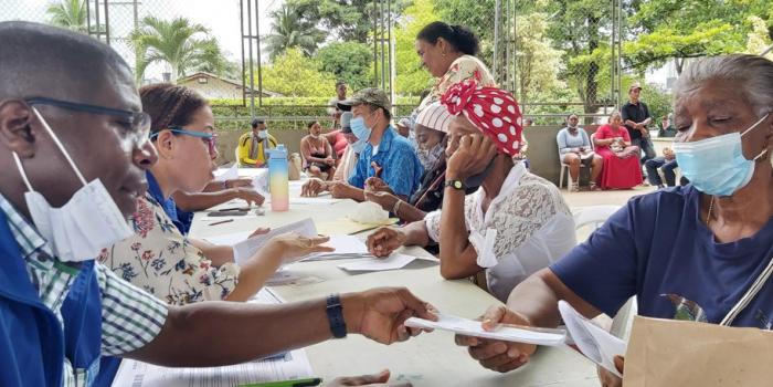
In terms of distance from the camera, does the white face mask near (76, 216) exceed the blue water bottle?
no
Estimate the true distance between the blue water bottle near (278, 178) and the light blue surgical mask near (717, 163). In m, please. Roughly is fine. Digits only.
1.8
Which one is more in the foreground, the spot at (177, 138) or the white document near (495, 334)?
white document near (495, 334)
